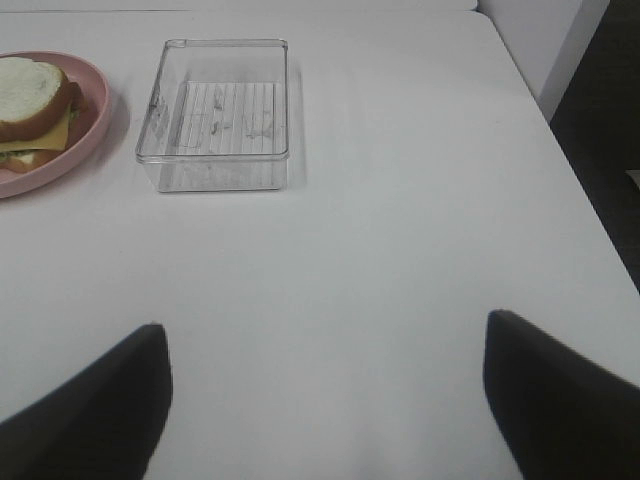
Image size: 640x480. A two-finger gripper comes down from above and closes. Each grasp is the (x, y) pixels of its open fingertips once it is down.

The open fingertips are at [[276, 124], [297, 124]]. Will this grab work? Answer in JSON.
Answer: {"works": true}

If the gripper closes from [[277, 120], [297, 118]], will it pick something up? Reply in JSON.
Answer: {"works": true}

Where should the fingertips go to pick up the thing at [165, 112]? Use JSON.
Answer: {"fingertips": [[141, 114], [181, 112]]}

